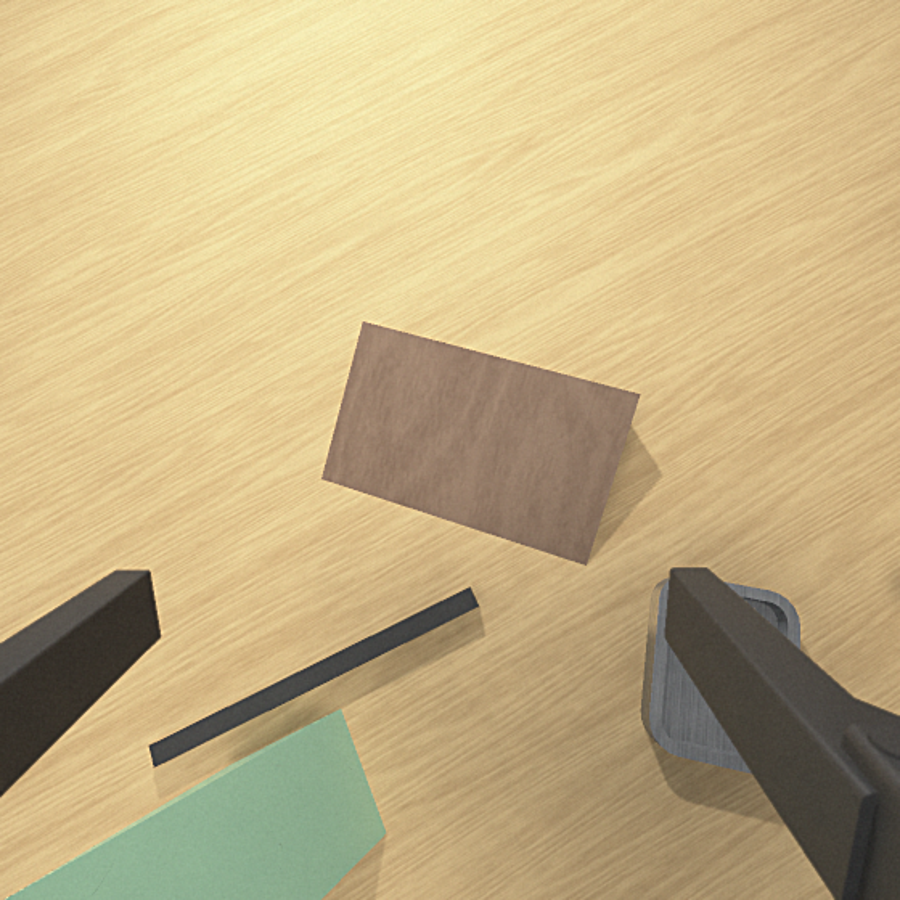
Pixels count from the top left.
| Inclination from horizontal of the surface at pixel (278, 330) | 0° |
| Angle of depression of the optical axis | 72° |
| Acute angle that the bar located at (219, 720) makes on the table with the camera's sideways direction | 25° |
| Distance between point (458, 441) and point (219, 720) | 0.161 metres |
